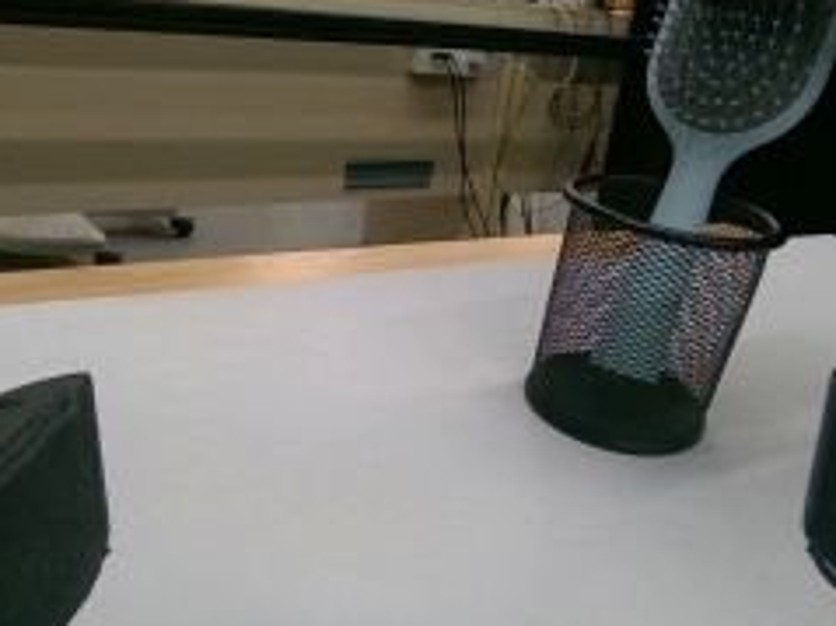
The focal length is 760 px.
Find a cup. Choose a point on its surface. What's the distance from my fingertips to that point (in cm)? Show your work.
Where the fingertips would meet: at (436, 407), depth ≈ 11.4 cm
Cup: at (652, 281), depth ≈ 29.0 cm
Ahead = object depth − fingertip depth = 29.0 − 11.4 = 17.6 cm
Right of the fingertips ≈ 9.8 cm
Down from the fingertips ≈ -3.6 cm
Distance = √(ahead² + right² + down²) = √(17.6² + 9.8² + (-3.6)²) = 20.5 cm
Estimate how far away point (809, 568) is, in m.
0.27
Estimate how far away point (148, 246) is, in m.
2.05
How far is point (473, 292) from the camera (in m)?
0.47
